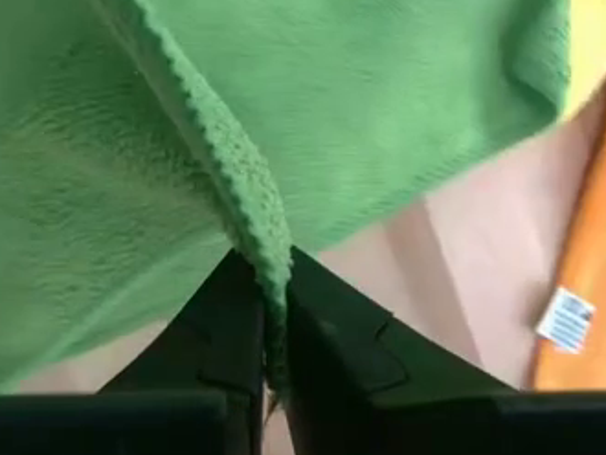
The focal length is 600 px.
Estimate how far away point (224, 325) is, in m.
0.071
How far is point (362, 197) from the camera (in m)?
0.173
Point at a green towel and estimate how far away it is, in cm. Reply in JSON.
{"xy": [39, 63], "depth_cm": 15.4}
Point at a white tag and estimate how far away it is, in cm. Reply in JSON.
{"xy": [562, 329], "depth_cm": 23.7}
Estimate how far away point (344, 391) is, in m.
0.066
